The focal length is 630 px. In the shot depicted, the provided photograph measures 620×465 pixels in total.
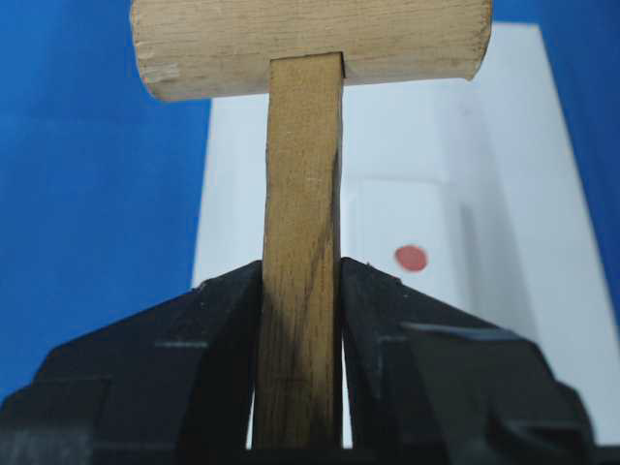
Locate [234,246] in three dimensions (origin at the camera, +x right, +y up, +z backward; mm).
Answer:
(-39, -2, -344)

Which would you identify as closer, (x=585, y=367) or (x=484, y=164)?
(x=585, y=367)

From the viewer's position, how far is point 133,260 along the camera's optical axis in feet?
1.108

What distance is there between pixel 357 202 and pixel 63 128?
7.32 inches

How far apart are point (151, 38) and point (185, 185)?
21.2cm

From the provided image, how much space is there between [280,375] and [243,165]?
0.256 meters

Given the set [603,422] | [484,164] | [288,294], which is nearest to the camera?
[288,294]

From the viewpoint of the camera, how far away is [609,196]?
37.7 cm

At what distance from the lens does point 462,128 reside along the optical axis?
396 millimetres

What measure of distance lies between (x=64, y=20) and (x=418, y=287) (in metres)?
0.302

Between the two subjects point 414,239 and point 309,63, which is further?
point 414,239

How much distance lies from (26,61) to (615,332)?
0.389 meters

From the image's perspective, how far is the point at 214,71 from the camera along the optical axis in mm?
157

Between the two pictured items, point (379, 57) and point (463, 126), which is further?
point (463, 126)

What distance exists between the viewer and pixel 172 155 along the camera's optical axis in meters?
0.375

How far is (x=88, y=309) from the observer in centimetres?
32.2

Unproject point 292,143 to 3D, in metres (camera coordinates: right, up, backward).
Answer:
(-0.003, 0.023, -0.146)

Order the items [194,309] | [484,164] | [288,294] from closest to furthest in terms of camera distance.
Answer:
[194,309] < [288,294] < [484,164]

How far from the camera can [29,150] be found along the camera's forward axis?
372 millimetres

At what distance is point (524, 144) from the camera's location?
39.2 centimetres

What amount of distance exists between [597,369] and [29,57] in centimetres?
38.7

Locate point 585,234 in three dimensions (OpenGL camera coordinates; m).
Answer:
(0.161, 0.004, -0.362)

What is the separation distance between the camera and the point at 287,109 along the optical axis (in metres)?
0.149
